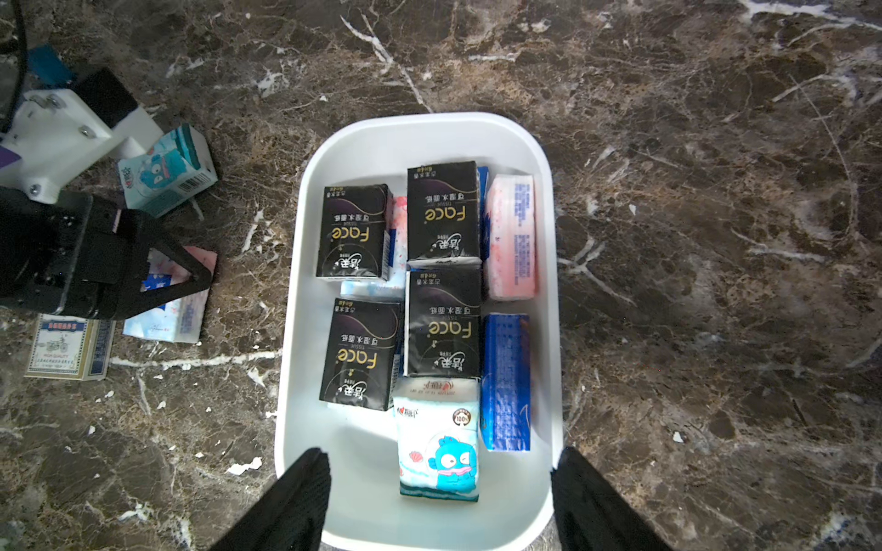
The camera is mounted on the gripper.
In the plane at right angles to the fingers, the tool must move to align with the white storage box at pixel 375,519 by 0.04 m to the left and 0.11 m down.
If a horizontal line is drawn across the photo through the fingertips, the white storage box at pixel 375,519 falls below it.
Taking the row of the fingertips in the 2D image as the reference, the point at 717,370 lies above it.
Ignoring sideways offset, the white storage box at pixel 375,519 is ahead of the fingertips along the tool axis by 0.04 m.
